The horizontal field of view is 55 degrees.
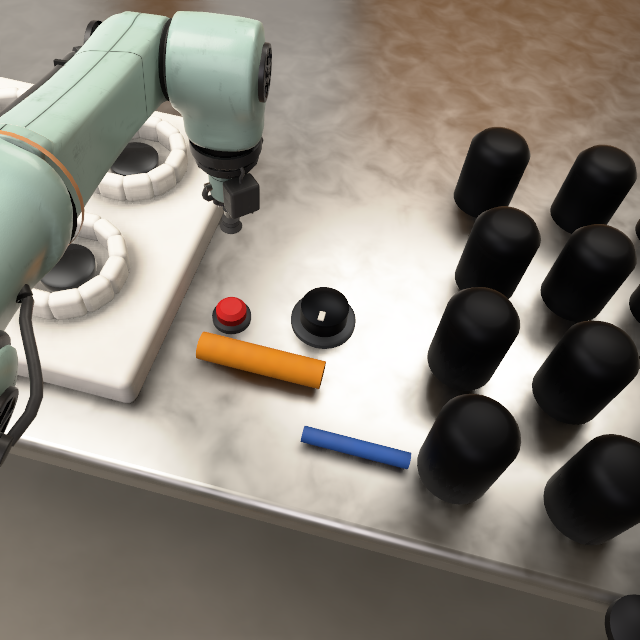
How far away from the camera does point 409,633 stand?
1396 mm

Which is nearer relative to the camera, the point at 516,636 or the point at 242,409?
the point at 242,409

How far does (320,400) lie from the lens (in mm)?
767

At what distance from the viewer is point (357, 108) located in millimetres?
1105

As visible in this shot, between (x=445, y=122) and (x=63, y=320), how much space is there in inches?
29.09

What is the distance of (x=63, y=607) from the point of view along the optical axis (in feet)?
4.507

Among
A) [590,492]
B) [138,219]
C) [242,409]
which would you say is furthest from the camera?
[138,219]

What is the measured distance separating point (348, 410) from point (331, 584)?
852 millimetres

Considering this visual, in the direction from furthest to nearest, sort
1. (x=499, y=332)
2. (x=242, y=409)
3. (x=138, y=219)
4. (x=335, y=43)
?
(x=335, y=43)
(x=138, y=219)
(x=242, y=409)
(x=499, y=332)

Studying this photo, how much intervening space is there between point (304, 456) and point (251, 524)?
87.0 cm

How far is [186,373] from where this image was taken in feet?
2.540

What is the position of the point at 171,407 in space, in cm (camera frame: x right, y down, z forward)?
(-18.1, 10.7, 74.6)

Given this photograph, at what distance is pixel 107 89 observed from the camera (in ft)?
1.335

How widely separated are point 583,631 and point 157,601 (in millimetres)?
990

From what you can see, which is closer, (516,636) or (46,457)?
(46,457)

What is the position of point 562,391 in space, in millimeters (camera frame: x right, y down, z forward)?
(292, 86, 735)

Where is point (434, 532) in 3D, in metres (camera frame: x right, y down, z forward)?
(0.128, 0.238, 0.684)

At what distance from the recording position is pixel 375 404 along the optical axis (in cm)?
76.9

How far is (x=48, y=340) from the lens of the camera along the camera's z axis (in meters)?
0.723

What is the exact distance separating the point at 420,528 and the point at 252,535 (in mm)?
903

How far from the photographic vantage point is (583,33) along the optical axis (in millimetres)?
1309

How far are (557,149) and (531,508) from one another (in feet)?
2.179
